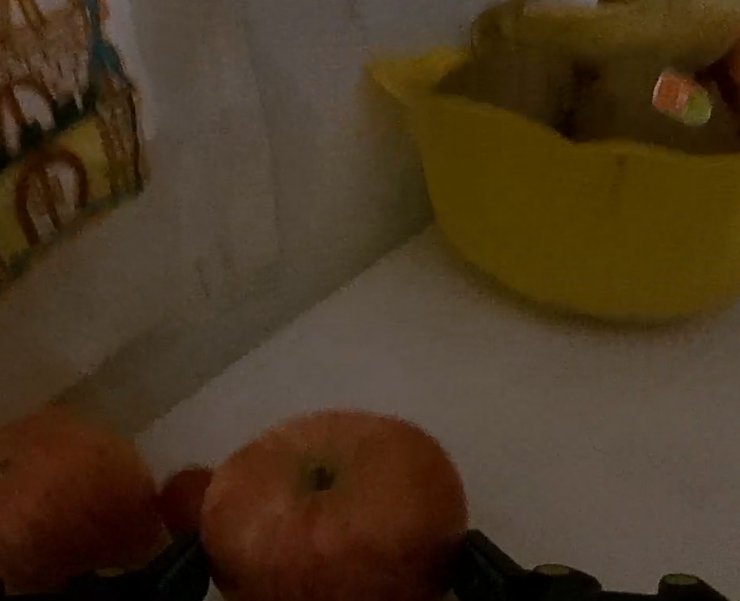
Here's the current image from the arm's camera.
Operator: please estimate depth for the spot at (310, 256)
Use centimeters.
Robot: About 28.2cm from the camera.
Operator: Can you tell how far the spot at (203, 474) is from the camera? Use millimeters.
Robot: Looks like 174mm.
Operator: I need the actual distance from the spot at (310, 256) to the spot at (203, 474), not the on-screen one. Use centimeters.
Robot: I'd say 13.4cm.
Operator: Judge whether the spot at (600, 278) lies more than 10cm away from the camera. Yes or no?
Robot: Yes.
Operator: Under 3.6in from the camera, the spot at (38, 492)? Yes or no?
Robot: No.
